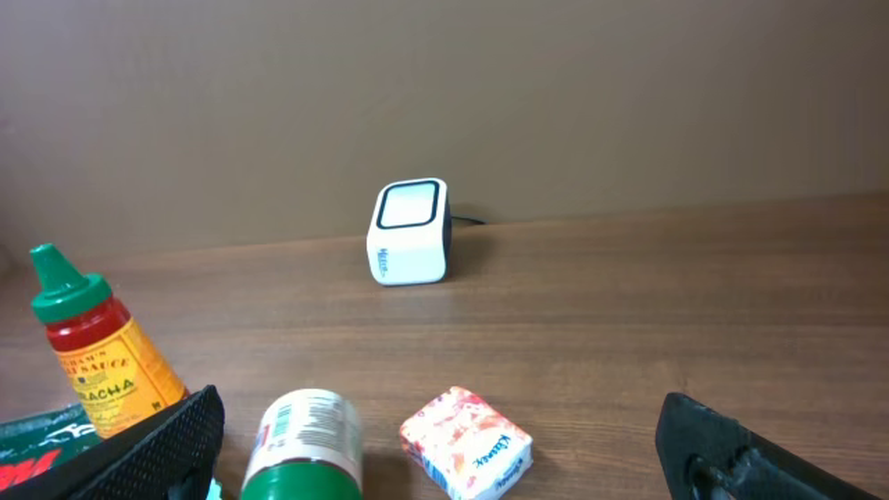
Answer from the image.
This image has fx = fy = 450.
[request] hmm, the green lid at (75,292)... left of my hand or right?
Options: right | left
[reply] left
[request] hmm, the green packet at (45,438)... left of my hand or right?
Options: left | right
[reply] left
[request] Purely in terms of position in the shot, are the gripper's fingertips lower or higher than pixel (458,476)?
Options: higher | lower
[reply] higher
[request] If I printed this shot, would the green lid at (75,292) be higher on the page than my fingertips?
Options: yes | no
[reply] yes
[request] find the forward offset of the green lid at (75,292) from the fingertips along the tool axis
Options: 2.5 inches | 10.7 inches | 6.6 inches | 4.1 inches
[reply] 6.6 inches
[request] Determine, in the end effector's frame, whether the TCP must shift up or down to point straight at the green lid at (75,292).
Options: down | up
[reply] down
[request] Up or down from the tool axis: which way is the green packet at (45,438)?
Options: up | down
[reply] down
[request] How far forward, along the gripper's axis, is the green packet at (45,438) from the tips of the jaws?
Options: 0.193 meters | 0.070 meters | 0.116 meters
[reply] 0.193 meters
